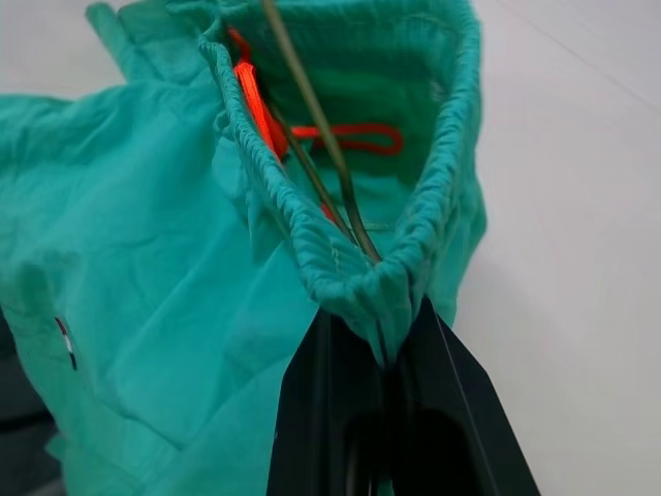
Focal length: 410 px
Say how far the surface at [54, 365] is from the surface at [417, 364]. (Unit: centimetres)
About 23.7 cm.
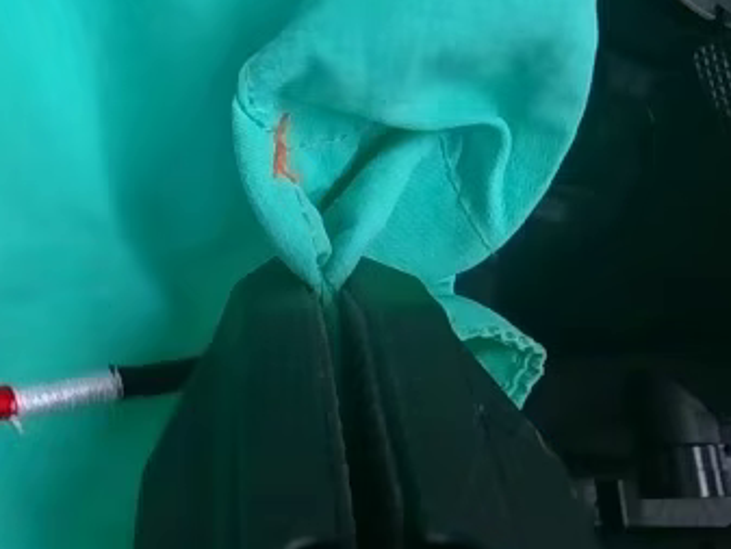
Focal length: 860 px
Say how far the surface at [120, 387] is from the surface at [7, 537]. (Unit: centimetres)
About 2.1 cm.
